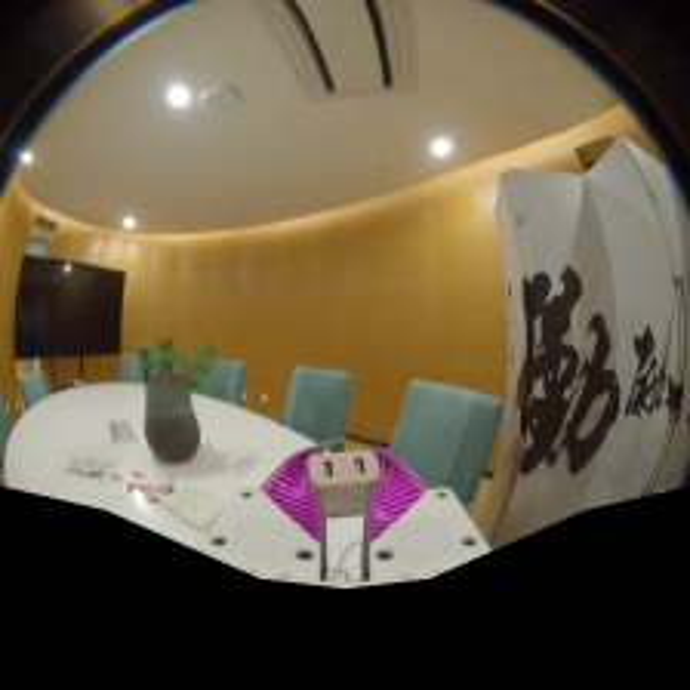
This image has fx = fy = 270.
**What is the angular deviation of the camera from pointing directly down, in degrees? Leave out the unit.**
89

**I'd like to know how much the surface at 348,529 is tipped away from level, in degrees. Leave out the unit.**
0

